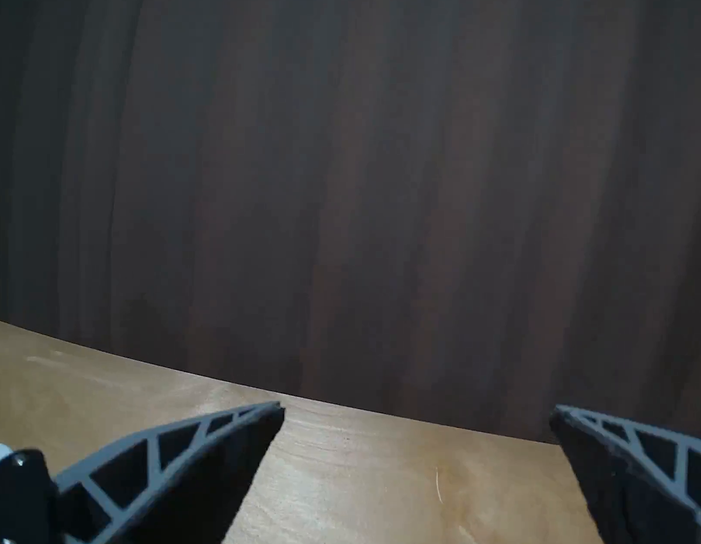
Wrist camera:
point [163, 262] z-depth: 960 mm
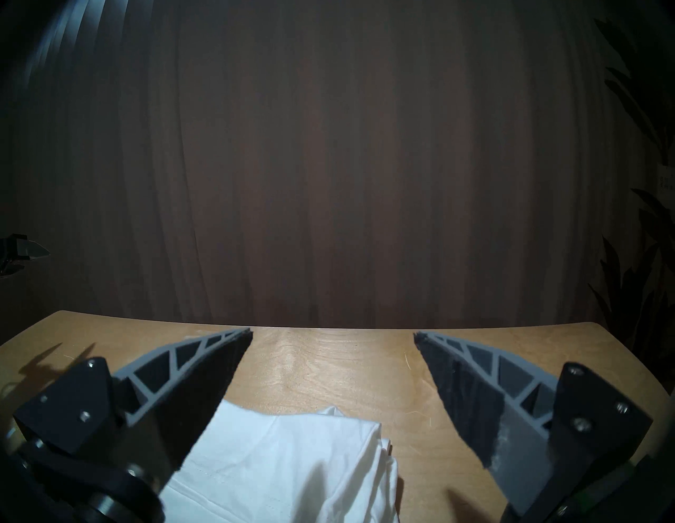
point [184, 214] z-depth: 980 mm
